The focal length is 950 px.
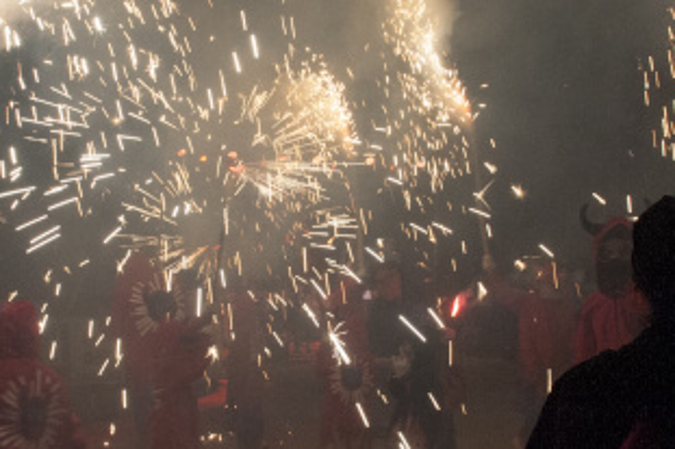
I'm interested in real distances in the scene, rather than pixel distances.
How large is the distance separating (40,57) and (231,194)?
8.21 m

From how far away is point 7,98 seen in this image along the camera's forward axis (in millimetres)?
21905

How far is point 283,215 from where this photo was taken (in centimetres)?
2115

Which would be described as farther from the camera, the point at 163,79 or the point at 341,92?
the point at 163,79

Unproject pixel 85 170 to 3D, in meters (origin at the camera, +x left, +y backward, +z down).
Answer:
(6.06, -22.48, -1.31)

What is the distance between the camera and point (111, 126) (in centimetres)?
2477

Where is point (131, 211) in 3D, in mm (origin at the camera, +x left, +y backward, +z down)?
(4612, -20934, -292)

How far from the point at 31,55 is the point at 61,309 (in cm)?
1085

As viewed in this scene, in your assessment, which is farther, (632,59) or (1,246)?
(632,59)

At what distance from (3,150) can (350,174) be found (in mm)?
8548

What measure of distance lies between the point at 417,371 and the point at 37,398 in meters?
3.33

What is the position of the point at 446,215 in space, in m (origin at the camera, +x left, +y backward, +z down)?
(-2.64, -23.72, -0.20)

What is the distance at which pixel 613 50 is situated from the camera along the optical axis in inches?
735

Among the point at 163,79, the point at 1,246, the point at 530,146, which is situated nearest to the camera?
the point at 1,246

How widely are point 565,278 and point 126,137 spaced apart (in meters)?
14.7

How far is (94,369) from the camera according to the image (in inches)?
523

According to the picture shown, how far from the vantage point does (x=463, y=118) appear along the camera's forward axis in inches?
873

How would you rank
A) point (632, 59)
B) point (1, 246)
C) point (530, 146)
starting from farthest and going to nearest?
1. point (530, 146)
2. point (632, 59)
3. point (1, 246)

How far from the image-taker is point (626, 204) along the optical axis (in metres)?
21.0

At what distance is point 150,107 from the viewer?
26.6 meters

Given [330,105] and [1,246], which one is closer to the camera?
[1,246]

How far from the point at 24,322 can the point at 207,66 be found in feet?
76.5

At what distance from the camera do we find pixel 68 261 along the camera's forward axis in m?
18.7
